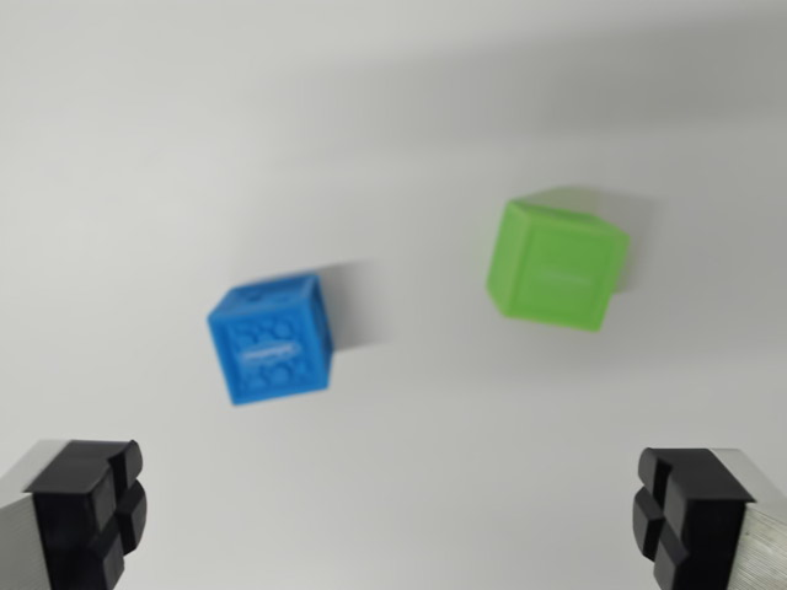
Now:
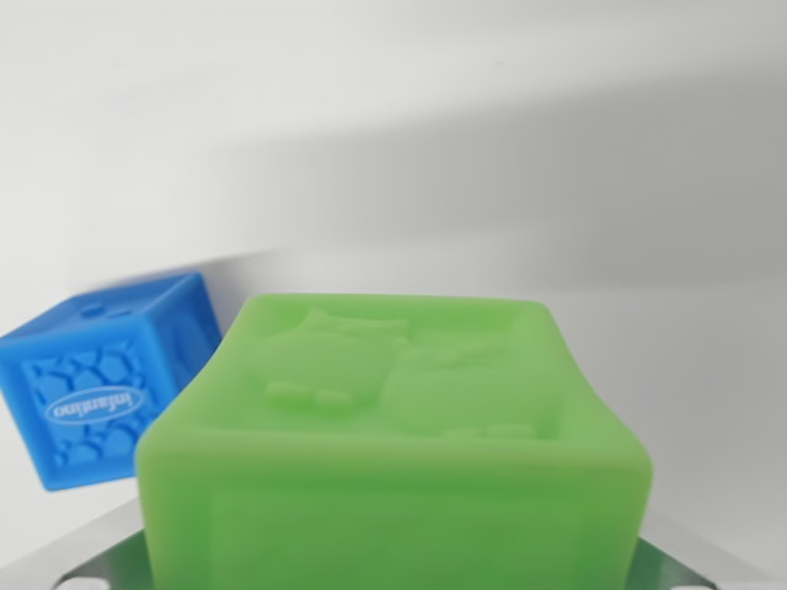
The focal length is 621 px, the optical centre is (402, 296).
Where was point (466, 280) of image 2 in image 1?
[485, 282]
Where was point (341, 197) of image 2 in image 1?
[408, 228]
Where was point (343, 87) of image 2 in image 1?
[414, 162]
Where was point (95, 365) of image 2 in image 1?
[272, 328]
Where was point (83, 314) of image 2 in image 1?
[248, 298]
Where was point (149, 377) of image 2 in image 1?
[303, 336]
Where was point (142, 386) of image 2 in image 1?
[299, 341]
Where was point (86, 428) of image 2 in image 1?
[261, 367]
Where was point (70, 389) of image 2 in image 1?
[255, 342]
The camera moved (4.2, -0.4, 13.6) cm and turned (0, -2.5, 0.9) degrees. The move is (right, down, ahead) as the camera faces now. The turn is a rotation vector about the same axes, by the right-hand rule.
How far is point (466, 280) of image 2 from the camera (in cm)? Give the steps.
Same point in image 1: (485, 282)
Lens distortion: small
Corrected for the turn = (485, 282) rotated by (0, 2.5, -0.9) degrees = (513, 280)
Disparity in x = 513 − 466 = 47 px
Pixels from centre = 513 − 402 = 111 px
Depth = (focal length × move right − pixels from centre × move ahead) ÷ disparity = (621 × 4.2 − 111 × 13.6) ÷ 47 = (2608.2 − 1509.6) ÷ 47 = 1098.6 ÷ 47 = 23.4 cm
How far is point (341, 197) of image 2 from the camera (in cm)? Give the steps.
Same point in image 1: (408, 228)
Lens distortion: small
Corrected for the turn = (408, 228) rotated by (0, 2.5, -0.9) degrees = (434, 228)
Disparity in x = 434 − 341 = 93 px
Pixels from centre = 434 − 402 = 32 px
Depth = (focal length × move right − pixels from centre × move ahead) ÷ disparity = (621 × 4.2 − 32 × 13.6) ÷ 93 = (2608.2 − 435.2) ÷ 93 = 2173 ÷ 93 = 23.4 cm
